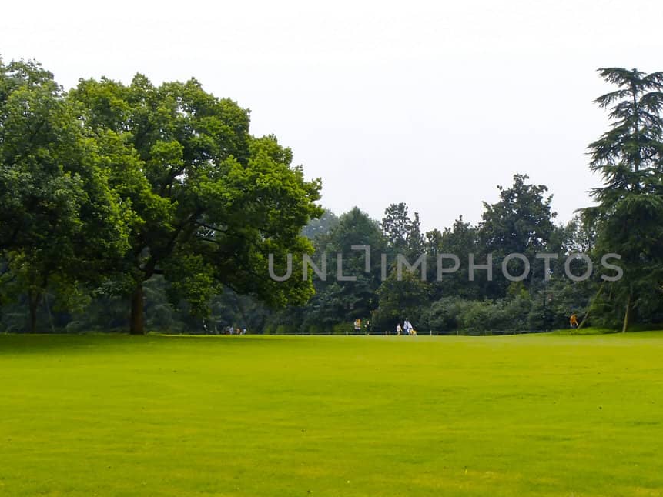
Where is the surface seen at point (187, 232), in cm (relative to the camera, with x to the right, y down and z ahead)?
(-647, -70, 3756)

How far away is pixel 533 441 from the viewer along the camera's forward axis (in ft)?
30.4

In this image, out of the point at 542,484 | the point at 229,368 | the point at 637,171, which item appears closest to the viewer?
the point at 542,484

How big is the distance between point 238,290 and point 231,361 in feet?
50.1

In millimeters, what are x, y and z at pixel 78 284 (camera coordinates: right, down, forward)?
(-11962, 1747, 39999)

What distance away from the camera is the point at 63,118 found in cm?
2997

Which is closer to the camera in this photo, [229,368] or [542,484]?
[542,484]

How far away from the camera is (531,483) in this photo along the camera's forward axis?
23.6 ft

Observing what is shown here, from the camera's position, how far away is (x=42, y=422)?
11.5 m

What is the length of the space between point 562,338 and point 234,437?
3649 centimetres

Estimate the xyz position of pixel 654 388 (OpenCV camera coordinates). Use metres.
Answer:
(5.95, 2.59, 13.94)

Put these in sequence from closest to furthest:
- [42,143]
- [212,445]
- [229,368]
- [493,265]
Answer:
1. [212,445]
2. [229,368]
3. [42,143]
4. [493,265]

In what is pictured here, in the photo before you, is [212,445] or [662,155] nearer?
[212,445]

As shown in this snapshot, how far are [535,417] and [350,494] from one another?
4994 mm

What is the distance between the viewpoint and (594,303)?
5332 centimetres

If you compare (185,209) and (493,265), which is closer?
(185,209)

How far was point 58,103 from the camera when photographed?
29.9m

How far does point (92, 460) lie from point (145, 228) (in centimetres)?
2828

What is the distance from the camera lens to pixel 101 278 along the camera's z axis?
35155mm

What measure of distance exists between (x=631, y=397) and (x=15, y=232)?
942 inches

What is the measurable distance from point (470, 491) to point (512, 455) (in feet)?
5.58

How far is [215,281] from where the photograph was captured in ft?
123

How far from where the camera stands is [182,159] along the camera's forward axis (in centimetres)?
3681
